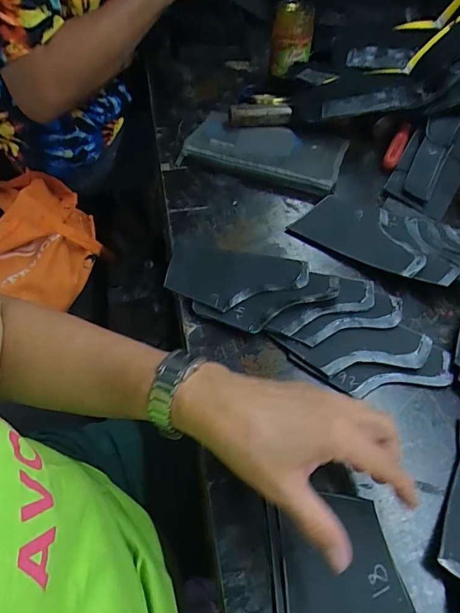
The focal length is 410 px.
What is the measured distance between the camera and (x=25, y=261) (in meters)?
0.662

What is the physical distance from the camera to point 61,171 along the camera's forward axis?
79.6 cm

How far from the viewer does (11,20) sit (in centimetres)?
52.7

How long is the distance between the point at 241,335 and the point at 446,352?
0.190 meters

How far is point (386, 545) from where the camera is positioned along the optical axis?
0.972 ft

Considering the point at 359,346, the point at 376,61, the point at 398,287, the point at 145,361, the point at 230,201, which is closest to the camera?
the point at 145,361

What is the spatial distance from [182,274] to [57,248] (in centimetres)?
32.8

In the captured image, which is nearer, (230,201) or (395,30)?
(230,201)

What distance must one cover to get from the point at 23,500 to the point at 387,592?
0.796 ft

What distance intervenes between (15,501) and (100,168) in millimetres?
713

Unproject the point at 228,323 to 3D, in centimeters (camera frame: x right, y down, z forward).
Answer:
(-0.2, 1.7, 39.7)

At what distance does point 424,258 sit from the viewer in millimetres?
429

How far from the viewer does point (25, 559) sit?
18.5 cm

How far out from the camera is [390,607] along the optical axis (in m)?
0.274

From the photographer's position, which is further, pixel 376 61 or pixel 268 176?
pixel 376 61

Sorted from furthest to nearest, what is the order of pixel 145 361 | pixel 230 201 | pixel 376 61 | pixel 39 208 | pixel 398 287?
pixel 39 208 → pixel 376 61 → pixel 230 201 → pixel 398 287 → pixel 145 361

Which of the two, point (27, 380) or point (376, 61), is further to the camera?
point (376, 61)

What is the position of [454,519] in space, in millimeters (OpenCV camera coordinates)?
(167, 159, 311)

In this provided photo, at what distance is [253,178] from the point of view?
528mm

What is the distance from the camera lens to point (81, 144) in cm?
74.3

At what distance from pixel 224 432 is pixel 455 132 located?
0.490 m

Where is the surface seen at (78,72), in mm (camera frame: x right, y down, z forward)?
(-194, -300, 527)

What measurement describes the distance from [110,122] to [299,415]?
69.9 centimetres
